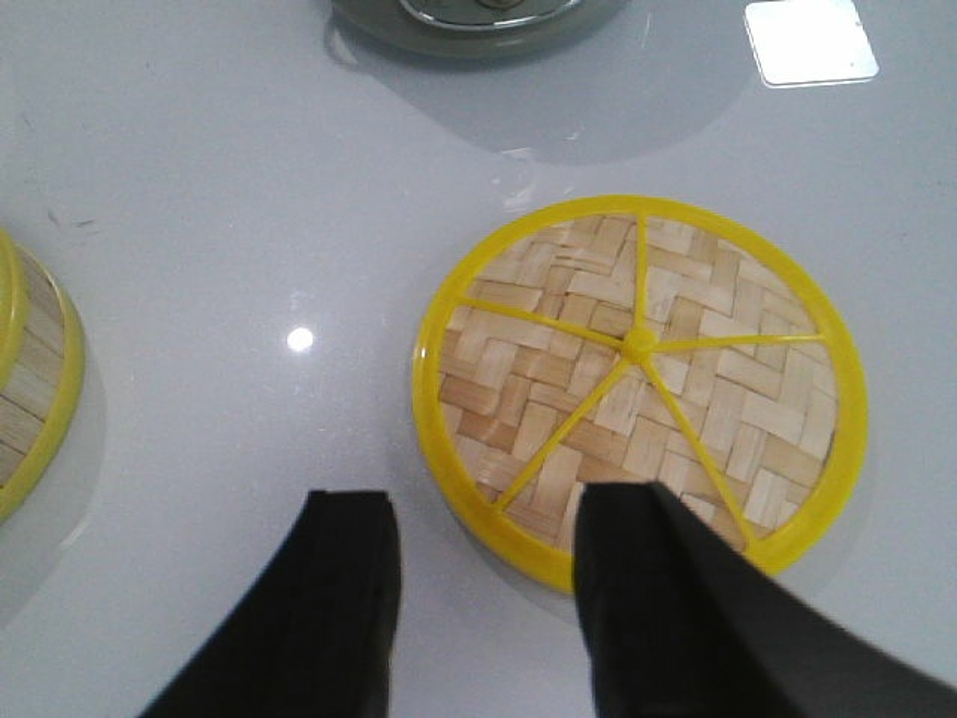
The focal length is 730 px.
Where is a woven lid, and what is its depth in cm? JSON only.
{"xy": [619, 337], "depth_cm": 35.3}
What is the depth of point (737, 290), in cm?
37.5
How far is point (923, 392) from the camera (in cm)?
37.6
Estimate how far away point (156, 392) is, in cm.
39.7
